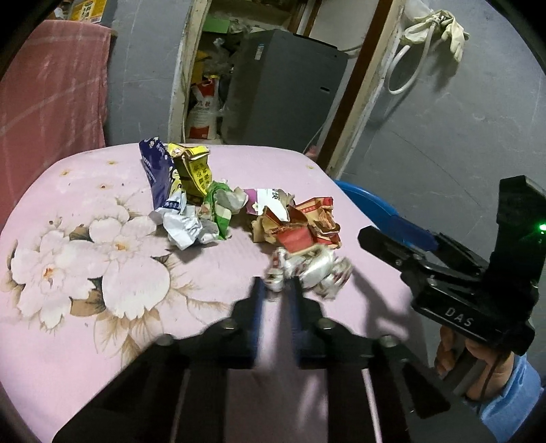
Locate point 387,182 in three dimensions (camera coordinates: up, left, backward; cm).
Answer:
(20.9, -50.4, -81.3)

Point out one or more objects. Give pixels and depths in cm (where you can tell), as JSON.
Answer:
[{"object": "pink table", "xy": [85, 334]}, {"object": "crumpled silver wrapper", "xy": [309, 268], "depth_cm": 12.9}]

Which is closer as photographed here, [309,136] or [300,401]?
[300,401]

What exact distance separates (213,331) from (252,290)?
4.0 centimetres

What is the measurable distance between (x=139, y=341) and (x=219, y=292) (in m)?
0.059

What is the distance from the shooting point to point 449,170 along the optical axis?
535mm

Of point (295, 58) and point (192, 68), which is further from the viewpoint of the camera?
point (295, 58)

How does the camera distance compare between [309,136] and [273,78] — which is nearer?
[273,78]

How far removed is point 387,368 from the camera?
0.052m

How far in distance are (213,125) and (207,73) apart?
426mm

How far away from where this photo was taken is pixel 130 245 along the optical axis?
0.422ft

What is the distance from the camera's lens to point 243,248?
0.156 metres

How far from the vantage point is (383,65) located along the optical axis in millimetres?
573

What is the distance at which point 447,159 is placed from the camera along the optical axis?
534 mm

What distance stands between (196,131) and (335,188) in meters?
1.432

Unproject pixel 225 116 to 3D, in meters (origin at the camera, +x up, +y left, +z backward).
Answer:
(0.799, 0.340, -1.292)

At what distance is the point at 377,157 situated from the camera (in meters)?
0.841

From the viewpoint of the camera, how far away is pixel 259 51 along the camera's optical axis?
0.763 m
